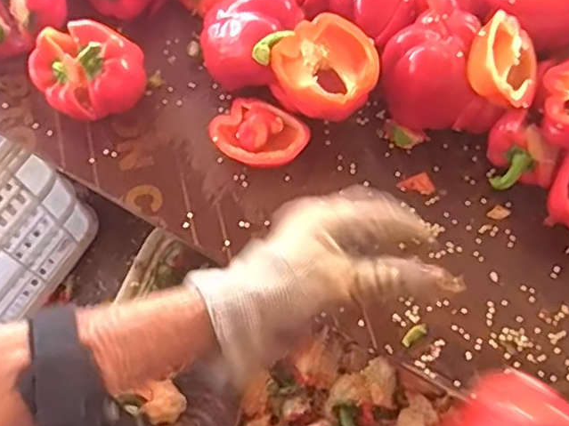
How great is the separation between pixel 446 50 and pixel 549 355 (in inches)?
10.69

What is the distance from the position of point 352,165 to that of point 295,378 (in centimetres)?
23.7

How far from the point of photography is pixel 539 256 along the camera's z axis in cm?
52.5

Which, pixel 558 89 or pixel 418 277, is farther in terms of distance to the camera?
pixel 558 89

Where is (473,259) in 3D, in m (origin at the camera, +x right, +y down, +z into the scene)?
(0.168, 0.041, 0.522)

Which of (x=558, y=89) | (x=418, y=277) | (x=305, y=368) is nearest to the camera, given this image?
(x=418, y=277)

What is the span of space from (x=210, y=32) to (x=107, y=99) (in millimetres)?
110

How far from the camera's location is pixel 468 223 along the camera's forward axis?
53.4cm

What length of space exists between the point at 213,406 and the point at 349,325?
175mm

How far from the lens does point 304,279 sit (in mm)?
338

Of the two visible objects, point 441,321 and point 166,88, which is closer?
point 441,321

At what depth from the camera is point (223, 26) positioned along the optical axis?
0.537 metres

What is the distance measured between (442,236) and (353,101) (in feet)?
0.476

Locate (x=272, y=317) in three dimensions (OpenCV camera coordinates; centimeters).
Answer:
(-0.6, 5.9, 33.7)

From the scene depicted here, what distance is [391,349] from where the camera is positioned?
493 mm

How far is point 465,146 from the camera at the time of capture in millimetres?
567

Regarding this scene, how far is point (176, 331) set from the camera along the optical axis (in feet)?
1.073

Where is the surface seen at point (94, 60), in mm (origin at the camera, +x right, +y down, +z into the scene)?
(-159, -129, 506)

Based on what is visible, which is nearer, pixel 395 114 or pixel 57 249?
pixel 395 114

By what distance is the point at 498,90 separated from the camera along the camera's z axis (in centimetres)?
45.9

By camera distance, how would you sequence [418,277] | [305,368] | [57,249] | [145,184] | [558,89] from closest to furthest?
1. [418,277]
2. [558,89]
3. [145,184]
4. [305,368]
5. [57,249]

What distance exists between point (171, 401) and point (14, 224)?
30.2 cm

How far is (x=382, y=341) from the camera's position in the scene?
49.6 centimetres
